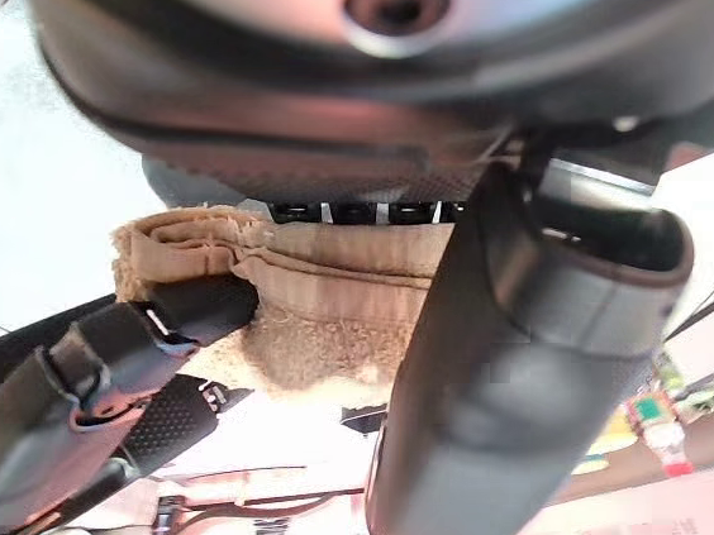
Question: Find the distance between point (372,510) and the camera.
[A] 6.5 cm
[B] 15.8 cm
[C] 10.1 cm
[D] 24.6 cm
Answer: [C] 10.1 cm

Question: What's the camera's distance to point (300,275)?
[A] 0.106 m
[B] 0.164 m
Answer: [A] 0.106 m

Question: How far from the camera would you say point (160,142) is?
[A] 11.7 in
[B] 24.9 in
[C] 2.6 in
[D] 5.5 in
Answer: [C] 2.6 in

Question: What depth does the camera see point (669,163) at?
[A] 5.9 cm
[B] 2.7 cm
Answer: [A] 5.9 cm

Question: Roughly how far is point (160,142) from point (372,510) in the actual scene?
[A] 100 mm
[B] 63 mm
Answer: [A] 100 mm

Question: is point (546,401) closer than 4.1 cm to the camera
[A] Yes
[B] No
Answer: [B] No

